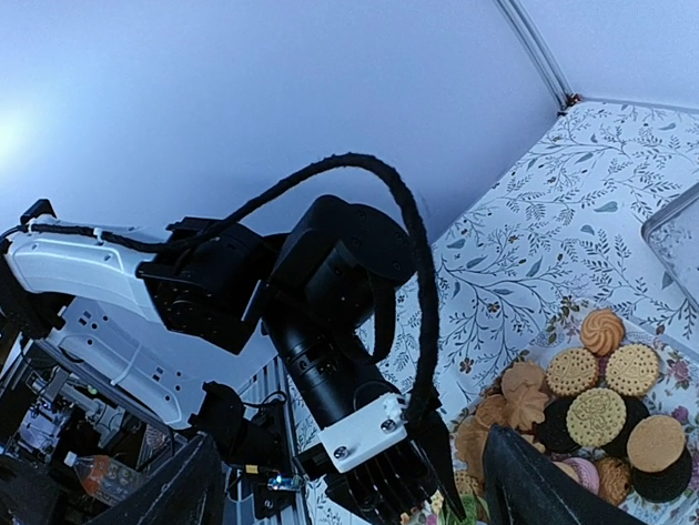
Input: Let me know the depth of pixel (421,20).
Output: Around 51.3 centimetres.
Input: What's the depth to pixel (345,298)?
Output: Around 21.3 centimetres.
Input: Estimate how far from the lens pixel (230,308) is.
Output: Around 22.8 centimetres.
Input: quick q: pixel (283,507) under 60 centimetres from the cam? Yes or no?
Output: Yes.
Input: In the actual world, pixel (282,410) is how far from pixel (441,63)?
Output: Around 60.7 centimetres.
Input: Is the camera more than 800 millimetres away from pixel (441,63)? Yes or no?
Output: No.
